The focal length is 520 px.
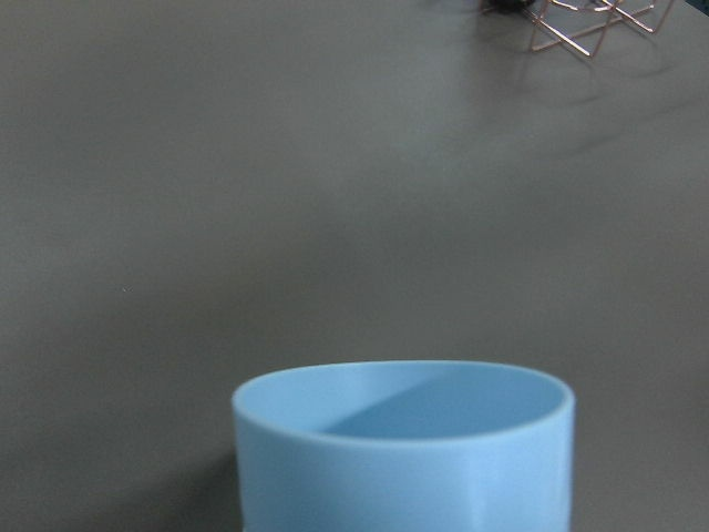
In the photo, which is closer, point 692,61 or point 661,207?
point 661,207

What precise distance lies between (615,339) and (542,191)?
0.14m

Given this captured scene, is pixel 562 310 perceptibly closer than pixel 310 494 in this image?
No

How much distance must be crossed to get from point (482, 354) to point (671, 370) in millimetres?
122

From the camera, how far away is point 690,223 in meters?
0.40

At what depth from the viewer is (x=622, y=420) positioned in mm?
317

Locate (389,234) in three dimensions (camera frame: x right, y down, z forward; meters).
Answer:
(0.027, -0.027, 0.398)

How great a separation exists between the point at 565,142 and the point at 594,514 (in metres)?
0.31

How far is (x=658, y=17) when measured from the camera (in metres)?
0.57

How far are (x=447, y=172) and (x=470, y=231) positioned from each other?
2.62 inches

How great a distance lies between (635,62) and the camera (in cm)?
52.4

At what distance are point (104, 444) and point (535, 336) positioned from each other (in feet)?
0.91

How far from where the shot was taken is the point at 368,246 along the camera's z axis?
39.0 centimetres

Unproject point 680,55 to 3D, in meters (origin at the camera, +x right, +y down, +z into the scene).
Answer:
(0.335, -0.219, 0.526)

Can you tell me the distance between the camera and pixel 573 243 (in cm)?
39.6

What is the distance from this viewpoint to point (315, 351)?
0.34 meters

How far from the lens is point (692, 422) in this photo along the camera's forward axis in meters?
0.32

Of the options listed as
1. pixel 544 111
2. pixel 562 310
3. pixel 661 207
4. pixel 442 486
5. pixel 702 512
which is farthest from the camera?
pixel 544 111

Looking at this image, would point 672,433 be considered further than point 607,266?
No

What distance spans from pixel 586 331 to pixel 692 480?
0.342 ft

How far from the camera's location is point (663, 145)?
0.45 meters

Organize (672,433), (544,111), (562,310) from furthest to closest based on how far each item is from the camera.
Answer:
1. (544,111)
2. (562,310)
3. (672,433)

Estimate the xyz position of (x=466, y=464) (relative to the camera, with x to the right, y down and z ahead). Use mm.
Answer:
(37, 65, 172)
